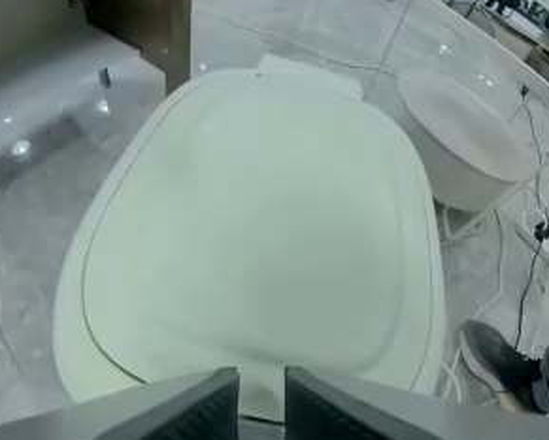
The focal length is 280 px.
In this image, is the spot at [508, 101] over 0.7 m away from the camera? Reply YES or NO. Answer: YES
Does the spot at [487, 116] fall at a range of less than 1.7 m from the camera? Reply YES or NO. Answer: YES
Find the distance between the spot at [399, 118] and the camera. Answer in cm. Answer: 68.1 cm
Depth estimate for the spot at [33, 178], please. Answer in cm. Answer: 55.6 cm
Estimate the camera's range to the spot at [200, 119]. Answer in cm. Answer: 17.0 cm
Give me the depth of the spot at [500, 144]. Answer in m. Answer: 0.671 m
